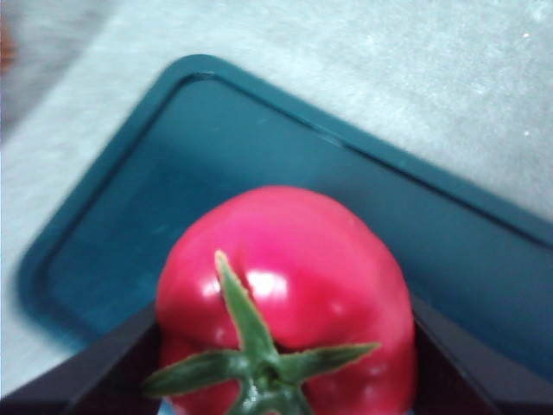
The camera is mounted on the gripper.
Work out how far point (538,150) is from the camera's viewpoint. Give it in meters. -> approximately 0.197 meters
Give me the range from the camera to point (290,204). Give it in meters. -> approximately 0.099 meters
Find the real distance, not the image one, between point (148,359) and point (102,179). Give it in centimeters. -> approximately 14.1 centimeters
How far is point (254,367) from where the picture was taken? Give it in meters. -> approximately 0.086 meters
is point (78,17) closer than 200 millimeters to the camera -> no
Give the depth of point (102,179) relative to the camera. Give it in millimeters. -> approximately 202 millimeters
